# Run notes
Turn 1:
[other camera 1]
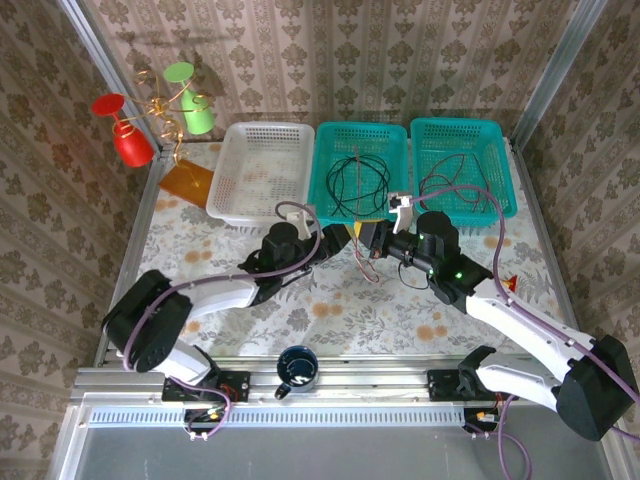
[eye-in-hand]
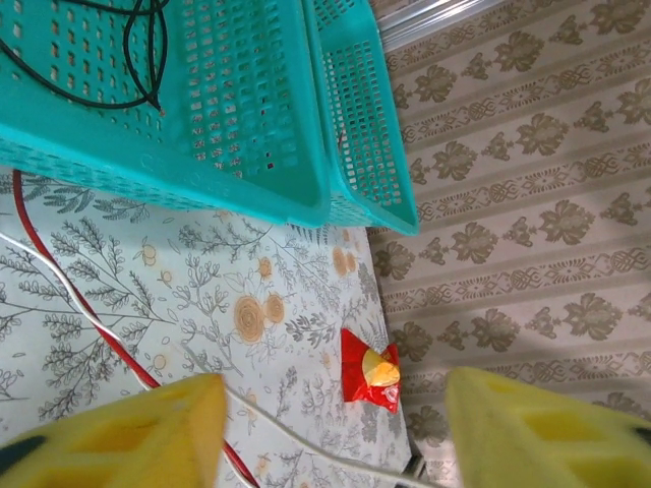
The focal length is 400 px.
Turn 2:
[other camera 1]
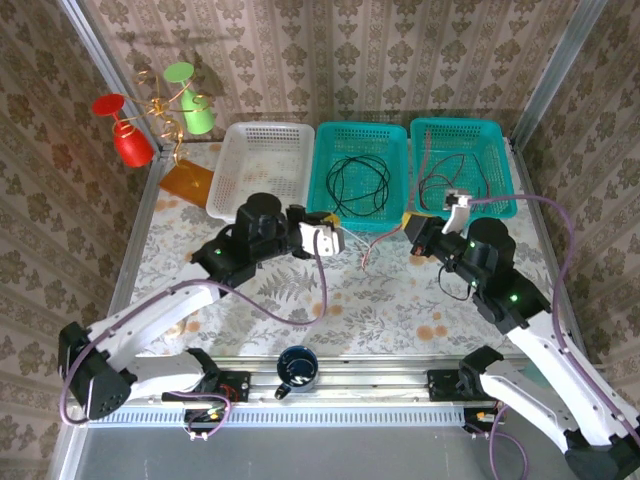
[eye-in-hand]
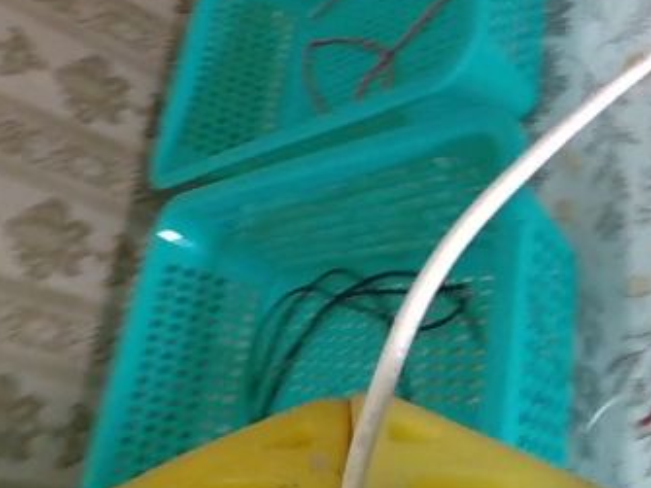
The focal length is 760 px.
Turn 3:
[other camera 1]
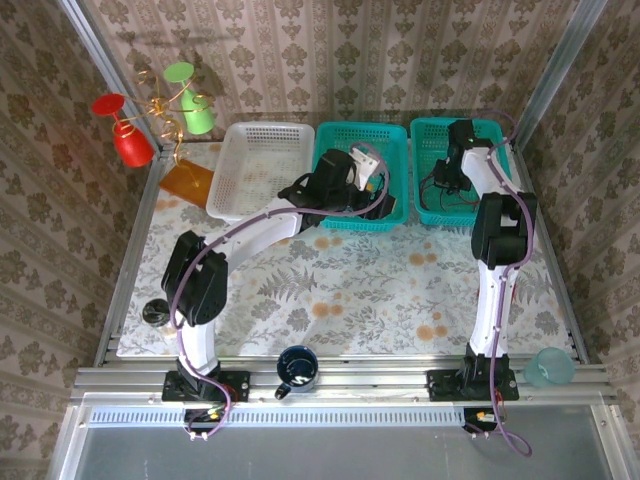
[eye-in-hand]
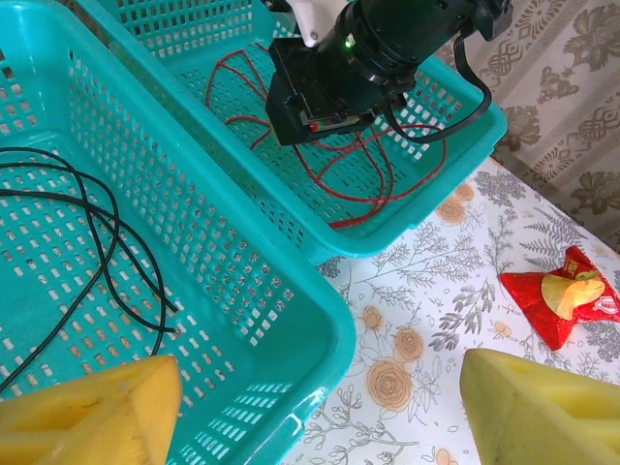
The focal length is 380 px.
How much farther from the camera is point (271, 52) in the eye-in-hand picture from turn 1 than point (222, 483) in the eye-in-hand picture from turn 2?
21.8 cm.
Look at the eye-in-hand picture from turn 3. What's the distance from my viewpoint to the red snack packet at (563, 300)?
36.0 cm.
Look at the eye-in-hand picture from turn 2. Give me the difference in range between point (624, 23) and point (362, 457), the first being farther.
36.2 cm.
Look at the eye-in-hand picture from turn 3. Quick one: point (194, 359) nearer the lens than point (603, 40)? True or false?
True.
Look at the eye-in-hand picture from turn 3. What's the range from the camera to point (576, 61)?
43.6 cm.
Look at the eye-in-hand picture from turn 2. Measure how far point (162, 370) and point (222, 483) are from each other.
52.1 cm.
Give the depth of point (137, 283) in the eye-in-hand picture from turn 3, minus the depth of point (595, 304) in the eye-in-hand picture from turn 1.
-27.7 cm.
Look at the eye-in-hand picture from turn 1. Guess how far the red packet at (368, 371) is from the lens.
45.9 cm.
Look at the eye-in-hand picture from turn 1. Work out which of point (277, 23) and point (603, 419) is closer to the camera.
Point (603, 419).
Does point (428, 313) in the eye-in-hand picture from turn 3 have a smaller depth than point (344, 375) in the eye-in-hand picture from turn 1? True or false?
True.
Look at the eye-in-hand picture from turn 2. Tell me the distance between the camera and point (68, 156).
63.7 cm.
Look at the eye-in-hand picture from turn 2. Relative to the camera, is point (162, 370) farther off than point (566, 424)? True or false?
True.
